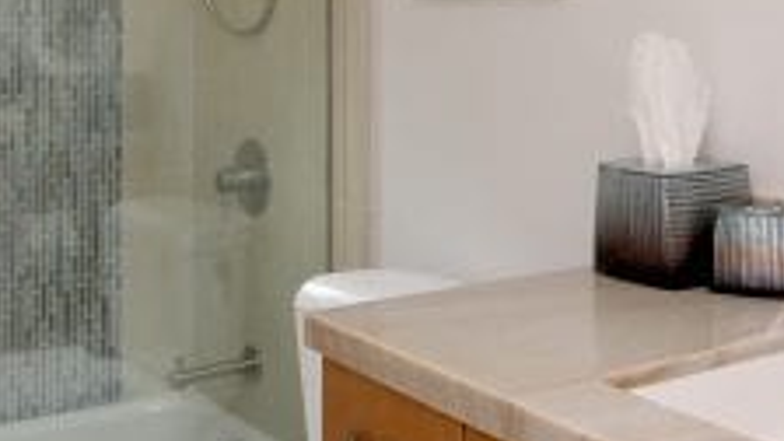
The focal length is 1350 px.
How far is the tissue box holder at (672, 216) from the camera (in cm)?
166.9
